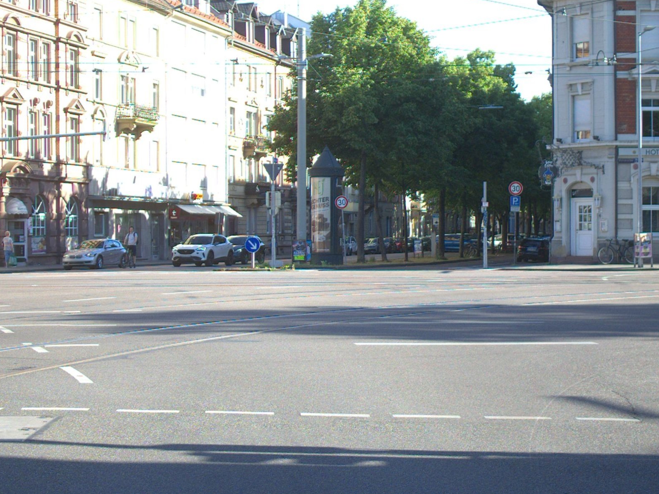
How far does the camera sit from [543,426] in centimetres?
1063

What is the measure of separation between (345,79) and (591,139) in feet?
44.8

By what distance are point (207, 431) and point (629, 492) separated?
124 inches

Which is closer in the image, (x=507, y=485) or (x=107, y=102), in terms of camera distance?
(x=507, y=485)

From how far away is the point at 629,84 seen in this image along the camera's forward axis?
5776cm

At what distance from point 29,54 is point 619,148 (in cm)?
2907

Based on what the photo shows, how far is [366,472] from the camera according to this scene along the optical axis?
28.0ft

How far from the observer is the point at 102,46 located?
7654 centimetres

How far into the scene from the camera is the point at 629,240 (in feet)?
189

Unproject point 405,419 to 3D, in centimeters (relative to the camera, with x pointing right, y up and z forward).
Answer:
(57, -129, 1079)

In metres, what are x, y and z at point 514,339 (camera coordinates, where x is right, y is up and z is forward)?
(2.33, -1.16, 18.05)

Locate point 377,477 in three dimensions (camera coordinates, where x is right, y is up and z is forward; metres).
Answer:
(0.28, -1.34, 8.39)

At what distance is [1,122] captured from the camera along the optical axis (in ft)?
219

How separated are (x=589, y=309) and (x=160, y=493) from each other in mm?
16474

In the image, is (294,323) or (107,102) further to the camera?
(107,102)

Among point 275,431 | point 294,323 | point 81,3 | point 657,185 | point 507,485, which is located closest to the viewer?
point 507,485

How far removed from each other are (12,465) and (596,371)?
738 cm

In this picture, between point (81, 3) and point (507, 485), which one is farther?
point (81, 3)

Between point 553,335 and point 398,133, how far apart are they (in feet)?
168

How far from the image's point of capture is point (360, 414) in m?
11.1

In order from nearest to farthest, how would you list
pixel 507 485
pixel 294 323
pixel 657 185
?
pixel 507 485
pixel 294 323
pixel 657 185

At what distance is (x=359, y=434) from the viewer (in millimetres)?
10122

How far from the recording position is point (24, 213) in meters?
69.6
